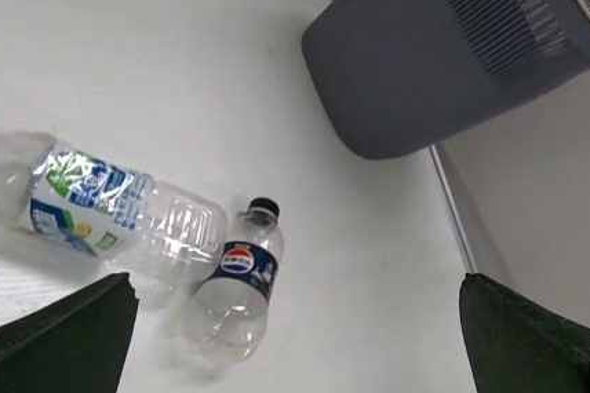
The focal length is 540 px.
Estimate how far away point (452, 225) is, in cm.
78.0
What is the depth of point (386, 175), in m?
0.708
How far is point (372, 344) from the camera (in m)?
0.581
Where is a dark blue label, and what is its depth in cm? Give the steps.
Pixel: (247, 262)
Endpoints: (222, 258), (274, 277)
Span in pixels = √((274 - 222)² + (277 - 258)²) = 55 px
Physical span ≈ 4.5 cm
Depth = focal length · physical span / span in pixels = 540 · 4.5 / 55 = 44.2 cm
